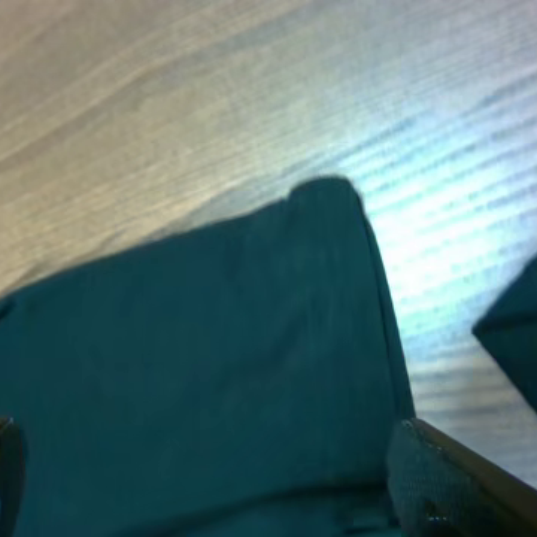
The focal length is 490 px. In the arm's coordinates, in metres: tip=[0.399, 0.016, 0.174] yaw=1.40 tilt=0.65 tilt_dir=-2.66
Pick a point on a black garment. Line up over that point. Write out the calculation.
Black garment: pixel (191, 367)
Where the gripper would land: (348, 355)
Offset right in the picture: about -0.095 m
Offset up in the picture: about -0.013 m
Picture right, in the arm's axes = (cos(yaw), sin(yaw)) = (cos(1.40), sin(1.40)) = (0.170, 0.985)
Picture up, in the arm's axes = (-sin(yaw), cos(yaw)) = (-0.985, 0.170)
Move = offset right * picture right + offset up * picture up = -0.095 * (0.170, 0.985) + (-0.013) * (-0.985, 0.170) = (-0.003, -0.096) m
Goal = tip + move = (0.399, 0.016) + (-0.003, -0.096) = (0.396, -0.080) m
Length of the move = sqrt((-0.003)^2 + (-0.096)^2) = 0.096 m
Lined up before moving (within 0.02 m)? 0.096 >= 0.02, so no
